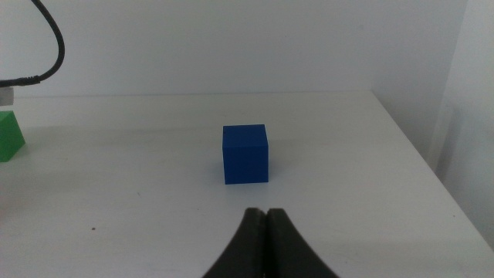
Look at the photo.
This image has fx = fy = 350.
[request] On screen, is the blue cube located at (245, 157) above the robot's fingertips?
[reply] Yes.
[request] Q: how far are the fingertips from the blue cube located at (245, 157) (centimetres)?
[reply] 26.6 centimetres.
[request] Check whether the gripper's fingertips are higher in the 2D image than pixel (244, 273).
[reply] Yes.
